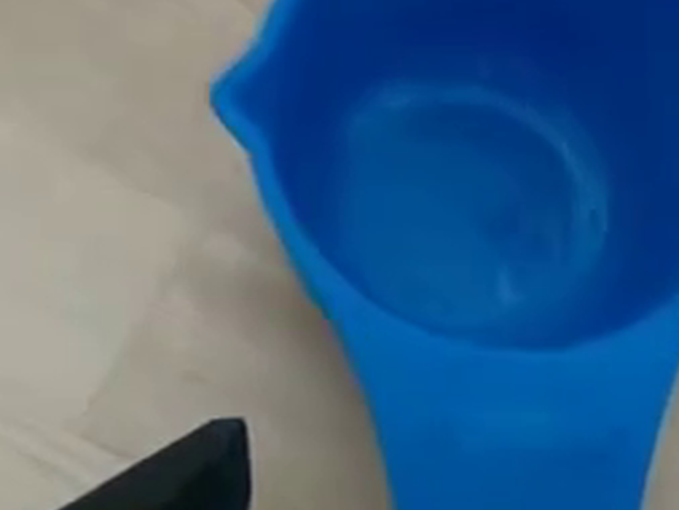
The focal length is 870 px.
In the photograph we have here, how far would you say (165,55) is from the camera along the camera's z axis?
0.186 metres

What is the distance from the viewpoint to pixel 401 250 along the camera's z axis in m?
0.162

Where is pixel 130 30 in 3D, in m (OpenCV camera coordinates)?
(-0.043, -0.046, 0.187)

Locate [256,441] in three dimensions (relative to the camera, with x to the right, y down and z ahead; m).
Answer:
(-0.015, 0.035, 0.161)

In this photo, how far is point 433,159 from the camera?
0.166 metres

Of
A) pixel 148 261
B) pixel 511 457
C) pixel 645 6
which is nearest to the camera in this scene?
pixel 511 457

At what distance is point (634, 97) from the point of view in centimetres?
15.0

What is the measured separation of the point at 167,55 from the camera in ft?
0.609

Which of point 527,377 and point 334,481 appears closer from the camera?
point 527,377

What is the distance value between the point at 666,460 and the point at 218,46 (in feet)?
0.407

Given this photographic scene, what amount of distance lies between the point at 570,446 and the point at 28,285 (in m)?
0.107

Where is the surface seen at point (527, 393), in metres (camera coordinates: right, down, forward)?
(0.026, 0.019, 0.117)

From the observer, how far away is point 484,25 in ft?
0.513

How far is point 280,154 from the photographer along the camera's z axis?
0.459 ft

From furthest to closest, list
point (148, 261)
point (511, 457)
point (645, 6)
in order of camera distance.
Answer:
point (148, 261) > point (645, 6) > point (511, 457)

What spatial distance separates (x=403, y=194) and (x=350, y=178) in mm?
11

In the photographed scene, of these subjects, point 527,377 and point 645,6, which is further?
point 645,6

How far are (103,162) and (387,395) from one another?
3.54 inches

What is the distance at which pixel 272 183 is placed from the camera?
124mm

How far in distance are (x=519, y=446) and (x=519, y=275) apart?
52 mm

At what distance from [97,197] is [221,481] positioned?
97 millimetres

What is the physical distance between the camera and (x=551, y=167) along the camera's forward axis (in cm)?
16.4
